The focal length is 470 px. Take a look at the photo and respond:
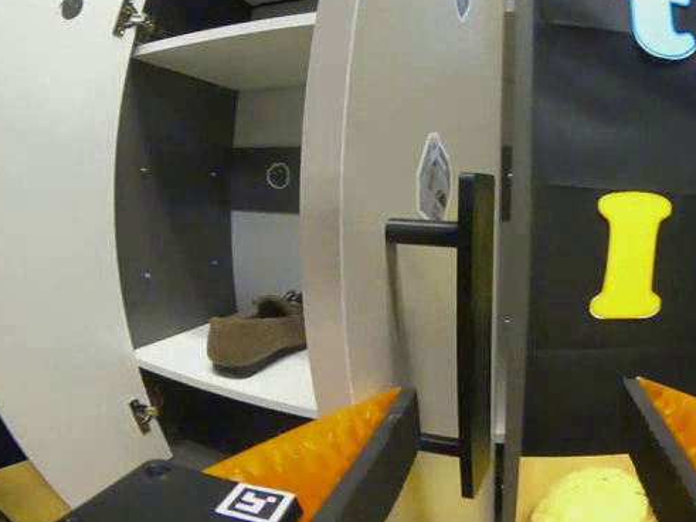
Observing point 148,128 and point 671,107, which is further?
point 671,107

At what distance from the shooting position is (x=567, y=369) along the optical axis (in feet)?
3.033

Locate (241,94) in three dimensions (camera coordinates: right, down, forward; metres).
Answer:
(-0.210, -0.318, 0.750)

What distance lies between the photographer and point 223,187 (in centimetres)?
77.4

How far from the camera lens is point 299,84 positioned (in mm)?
696

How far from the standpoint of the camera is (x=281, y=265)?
0.762 metres

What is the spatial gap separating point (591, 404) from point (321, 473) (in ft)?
3.419

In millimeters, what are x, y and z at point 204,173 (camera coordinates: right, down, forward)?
(-249, -150, 723)

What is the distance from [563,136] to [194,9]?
2.550 feet

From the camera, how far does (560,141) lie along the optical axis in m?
0.831

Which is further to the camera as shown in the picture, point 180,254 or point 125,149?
point 180,254

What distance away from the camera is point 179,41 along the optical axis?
0.498 m

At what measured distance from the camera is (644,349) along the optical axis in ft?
2.793

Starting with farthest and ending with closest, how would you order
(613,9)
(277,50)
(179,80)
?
(613,9) → (179,80) → (277,50)

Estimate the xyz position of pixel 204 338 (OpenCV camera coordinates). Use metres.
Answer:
(-0.233, 0.141, 0.681)

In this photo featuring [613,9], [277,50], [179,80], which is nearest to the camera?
[277,50]

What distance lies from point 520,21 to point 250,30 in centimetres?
31.2

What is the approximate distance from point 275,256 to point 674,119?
86.9 cm

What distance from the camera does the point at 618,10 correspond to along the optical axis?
0.719 meters

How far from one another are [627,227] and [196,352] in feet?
2.828

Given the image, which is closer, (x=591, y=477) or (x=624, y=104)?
(x=591, y=477)

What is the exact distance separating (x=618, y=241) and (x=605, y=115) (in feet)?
1.036

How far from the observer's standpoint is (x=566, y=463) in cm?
75.7
